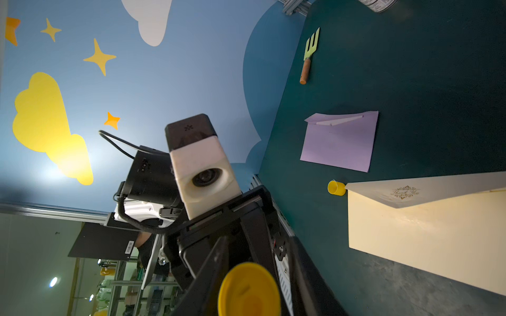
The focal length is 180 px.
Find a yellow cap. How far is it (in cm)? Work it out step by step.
Position in the image: (248, 296)
Edges: (220, 289), (278, 289)
Span in the image = 278 − 220 = 58 px
True span ≈ 2.6 cm
Depth = focal length × true span / span in the image = 180 × 2.6 / 58 = 8.1 cm
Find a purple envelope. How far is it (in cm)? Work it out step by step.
Position in the image: (340, 136)
Edges: (333, 165), (341, 115)
Span in the image = √((341 − 333)² + (165 − 115)²) = 51 px
True span ≈ 11.1 cm
Depth = focal length × true span / span in the image = 180 × 11.1 / 51 = 39.2 cm
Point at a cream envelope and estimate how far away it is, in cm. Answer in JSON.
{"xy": [431, 223], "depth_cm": 22.9}
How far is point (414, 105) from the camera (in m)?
0.277
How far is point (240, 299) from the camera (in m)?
0.077
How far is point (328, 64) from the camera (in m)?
0.502
